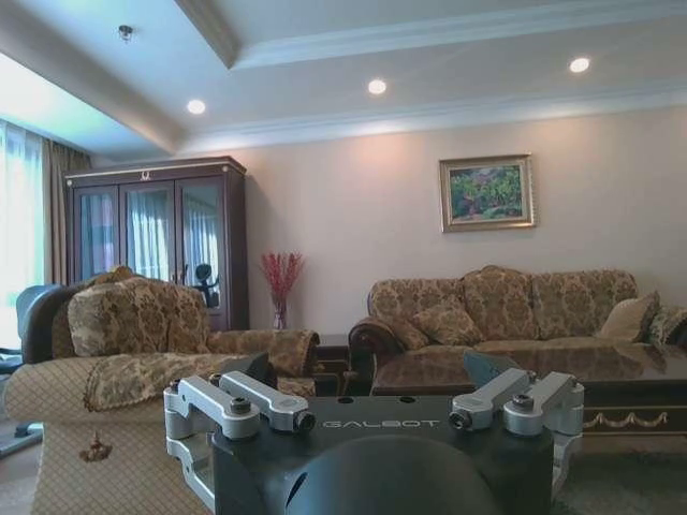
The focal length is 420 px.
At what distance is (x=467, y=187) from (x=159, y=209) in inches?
102.03

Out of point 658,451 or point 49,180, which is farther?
point 49,180

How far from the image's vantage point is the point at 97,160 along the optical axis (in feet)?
13.094

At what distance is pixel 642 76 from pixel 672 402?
9.662ft

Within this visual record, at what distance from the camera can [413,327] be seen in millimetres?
2981

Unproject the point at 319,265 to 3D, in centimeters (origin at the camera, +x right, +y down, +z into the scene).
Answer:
(-22.3, 0.8, 369.7)

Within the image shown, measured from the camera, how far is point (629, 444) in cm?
206.8

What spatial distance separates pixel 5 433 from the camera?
2723mm

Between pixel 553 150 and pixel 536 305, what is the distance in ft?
4.400

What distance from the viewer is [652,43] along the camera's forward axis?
9.308 feet

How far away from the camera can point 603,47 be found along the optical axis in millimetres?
2852

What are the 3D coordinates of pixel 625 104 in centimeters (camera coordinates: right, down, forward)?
(232.6, -133.2, 346.1)

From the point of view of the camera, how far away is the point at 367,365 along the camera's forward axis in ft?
9.147

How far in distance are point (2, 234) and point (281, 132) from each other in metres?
2.319

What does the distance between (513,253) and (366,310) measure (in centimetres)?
131.6

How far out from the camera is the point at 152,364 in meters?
1.413

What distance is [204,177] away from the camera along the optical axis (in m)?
3.433

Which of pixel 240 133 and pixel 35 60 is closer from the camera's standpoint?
pixel 35 60

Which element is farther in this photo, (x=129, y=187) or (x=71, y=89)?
(x=129, y=187)

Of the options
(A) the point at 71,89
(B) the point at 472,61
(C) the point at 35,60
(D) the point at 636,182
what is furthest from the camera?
(D) the point at 636,182

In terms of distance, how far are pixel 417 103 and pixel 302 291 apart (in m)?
1.897

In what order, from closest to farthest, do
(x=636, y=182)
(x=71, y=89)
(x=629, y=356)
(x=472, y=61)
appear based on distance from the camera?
(x=629, y=356)
(x=71, y=89)
(x=472, y=61)
(x=636, y=182)

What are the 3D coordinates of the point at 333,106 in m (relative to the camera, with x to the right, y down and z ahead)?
(-0.099, -1.348, 3.587)
